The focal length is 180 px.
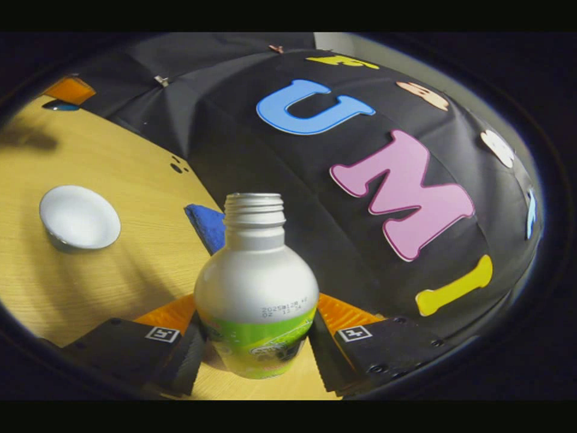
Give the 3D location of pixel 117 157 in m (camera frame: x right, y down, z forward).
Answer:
(-0.314, -0.146, 0.203)

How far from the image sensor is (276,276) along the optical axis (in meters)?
0.08

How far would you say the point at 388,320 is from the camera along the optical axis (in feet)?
0.24

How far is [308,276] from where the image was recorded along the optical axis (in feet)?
0.32

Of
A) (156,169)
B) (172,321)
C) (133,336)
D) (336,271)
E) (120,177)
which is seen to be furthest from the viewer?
(336,271)

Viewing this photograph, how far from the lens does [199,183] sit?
53.4cm

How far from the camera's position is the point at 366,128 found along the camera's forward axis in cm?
40.8

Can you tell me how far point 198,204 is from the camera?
1.396 feet

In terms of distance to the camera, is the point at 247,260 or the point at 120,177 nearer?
the point at 247,260

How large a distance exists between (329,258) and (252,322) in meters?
0.40

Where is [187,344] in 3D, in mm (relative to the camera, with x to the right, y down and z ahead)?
(-44, 69, 54)

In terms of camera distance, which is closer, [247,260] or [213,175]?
[247,260]

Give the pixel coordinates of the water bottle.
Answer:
[256,295]

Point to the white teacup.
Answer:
(79, 218)

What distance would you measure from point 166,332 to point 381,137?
57.2 cm

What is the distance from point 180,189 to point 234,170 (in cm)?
17.7

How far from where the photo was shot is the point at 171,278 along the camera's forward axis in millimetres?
182

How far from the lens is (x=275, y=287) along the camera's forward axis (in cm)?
8.0
